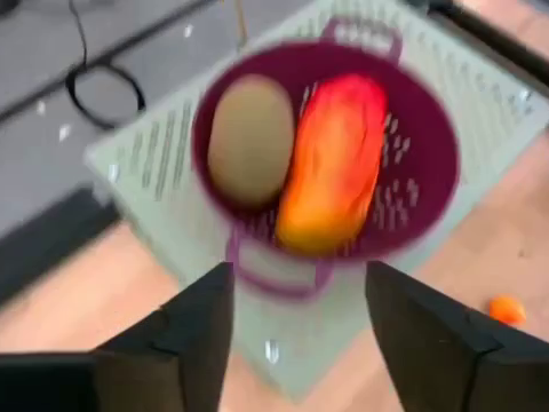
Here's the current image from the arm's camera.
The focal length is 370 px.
fingertip distance (the bowl at pixel (431,150))	15.4 cm
